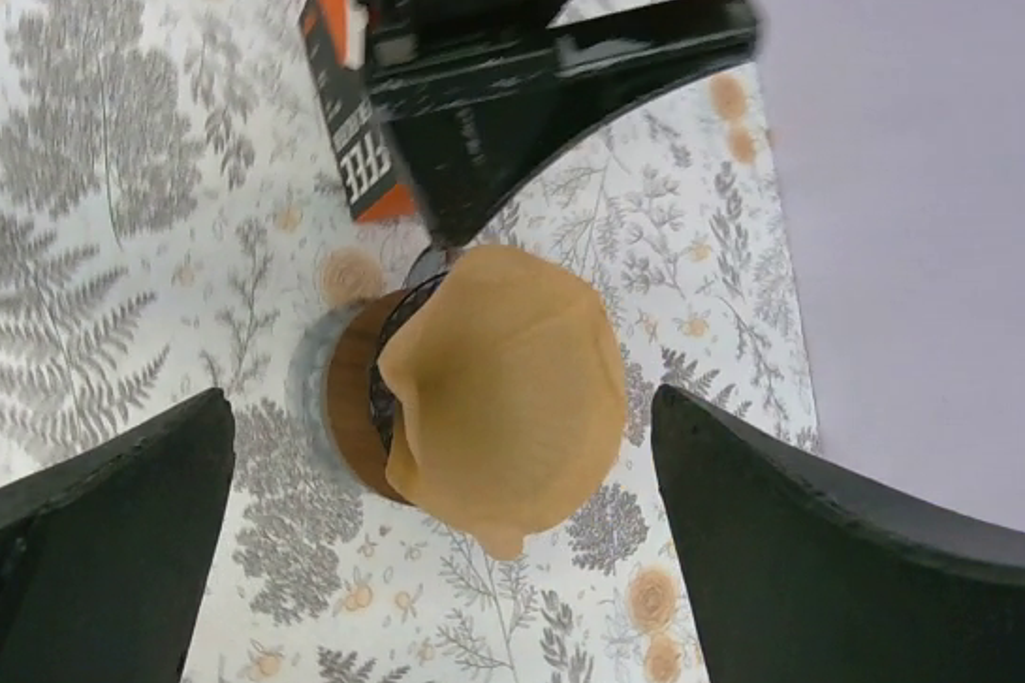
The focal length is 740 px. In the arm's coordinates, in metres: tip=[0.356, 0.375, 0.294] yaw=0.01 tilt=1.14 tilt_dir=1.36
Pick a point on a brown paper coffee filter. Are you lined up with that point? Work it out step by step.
Brown paper coffee filter: at (504, 371)
Spot straight below the gripper: (232, 453)
Gap right in the image ≈ 0.089 m
Gap up in the image ≈ 0.030 m
Image right, in the arm's axes = (cos(yaw), sin(yaw)) = (cos(0.01), sin(0.01)) = (1.000, 0.010)
Image up, in the arm's axes = (-sin(yaw), cos(yaw)) = (-0.010, 1.000)
Move = gap right · image right + gap up · image up = 0.089 · (1.000, 0.010) + 0.030 · (-0.010, 1.000) = (0.089, 0.031) m
New position = tip + move = (0.356, 0.375) + (0.089, 0.031) = (0.445, 0.406) m
Length of the move = √(0.089² + 0.031²) = 0.094 m
Lined up (within 0.02 m)? 0.094 ≥ 0.02, so no
